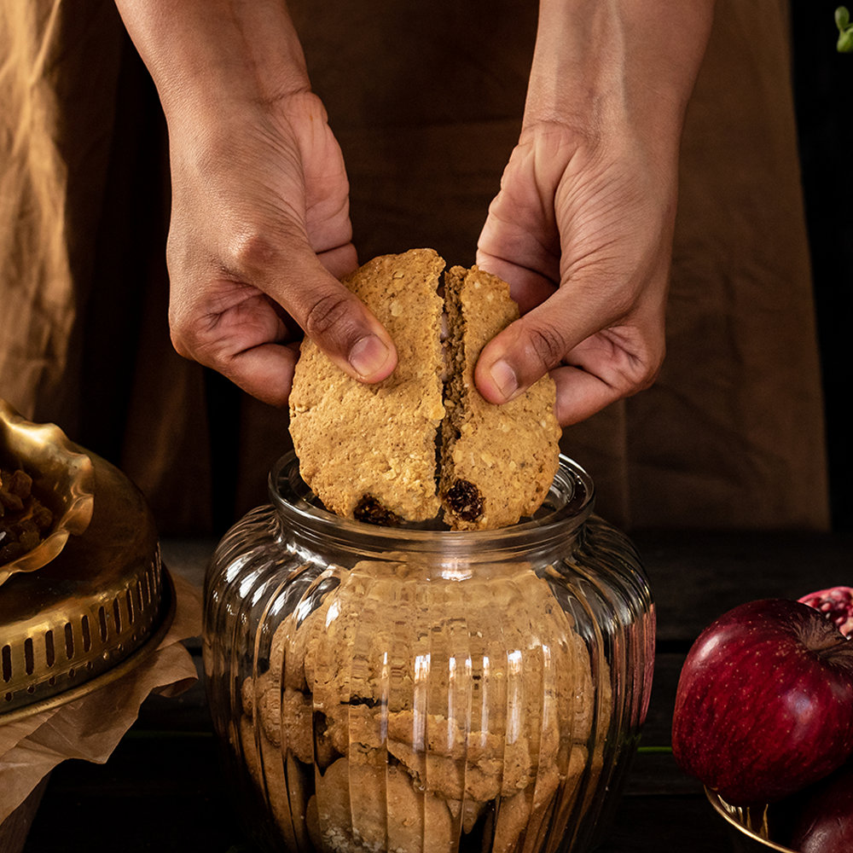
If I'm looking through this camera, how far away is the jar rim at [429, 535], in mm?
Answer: About 498 mm
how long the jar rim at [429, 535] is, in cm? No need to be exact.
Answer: About 11 cm
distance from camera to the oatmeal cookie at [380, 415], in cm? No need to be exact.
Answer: About 52 cm
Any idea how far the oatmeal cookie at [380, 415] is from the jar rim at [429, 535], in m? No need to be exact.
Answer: About 0.05 m
